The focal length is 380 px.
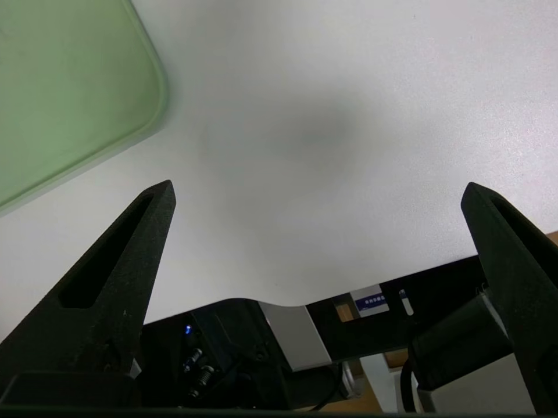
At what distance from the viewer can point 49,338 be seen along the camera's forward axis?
7.3 centimetres

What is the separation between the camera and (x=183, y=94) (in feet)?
0.857

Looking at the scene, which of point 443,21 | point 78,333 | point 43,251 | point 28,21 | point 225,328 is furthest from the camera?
point 225,328

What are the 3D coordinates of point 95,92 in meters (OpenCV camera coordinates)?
(-0.134, -0.085, 0.276)

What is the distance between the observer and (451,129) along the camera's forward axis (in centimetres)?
22.8

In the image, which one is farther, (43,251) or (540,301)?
(43,251)

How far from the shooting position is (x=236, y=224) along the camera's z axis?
0.284m

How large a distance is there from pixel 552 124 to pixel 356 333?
0.274 meters

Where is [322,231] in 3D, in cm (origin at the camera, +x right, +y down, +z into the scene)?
(3.1, 1.6, 26.9)

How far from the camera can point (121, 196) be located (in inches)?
11.80

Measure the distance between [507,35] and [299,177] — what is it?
14.6cm

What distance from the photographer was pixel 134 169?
0.950ft

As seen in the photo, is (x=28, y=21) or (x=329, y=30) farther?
(x=28, y=21)

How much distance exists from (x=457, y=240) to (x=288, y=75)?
155 mm

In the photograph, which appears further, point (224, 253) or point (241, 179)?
point (224, 253)

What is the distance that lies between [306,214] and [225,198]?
0.200ft

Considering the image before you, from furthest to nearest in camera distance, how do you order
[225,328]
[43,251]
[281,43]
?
[225,328] → [43,251] → [281,43]

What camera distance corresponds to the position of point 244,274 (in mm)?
296

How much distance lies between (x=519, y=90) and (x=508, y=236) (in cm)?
16.5

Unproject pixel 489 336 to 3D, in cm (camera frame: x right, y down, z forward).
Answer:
(12.1, 7.3, 21.3)

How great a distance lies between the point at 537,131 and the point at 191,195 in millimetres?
230

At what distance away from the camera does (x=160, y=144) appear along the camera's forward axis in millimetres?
278

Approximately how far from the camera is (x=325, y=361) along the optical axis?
16.47 inches
